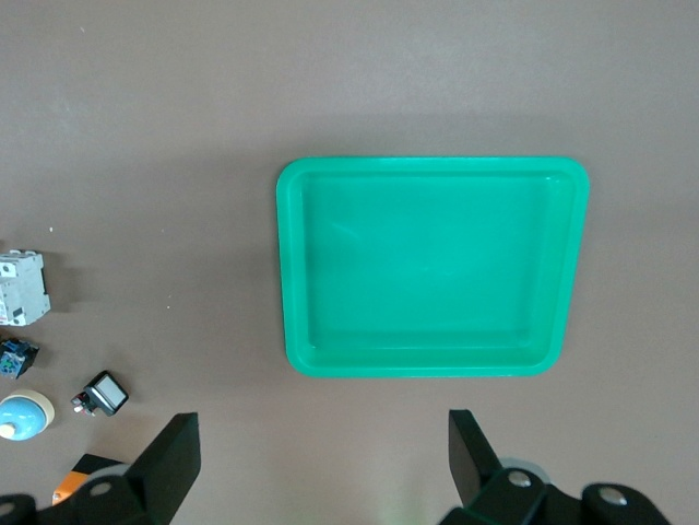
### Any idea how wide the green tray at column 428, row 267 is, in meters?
Roughly 0.332 meters.

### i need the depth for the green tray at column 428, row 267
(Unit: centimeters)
About 49.8 centimeters.

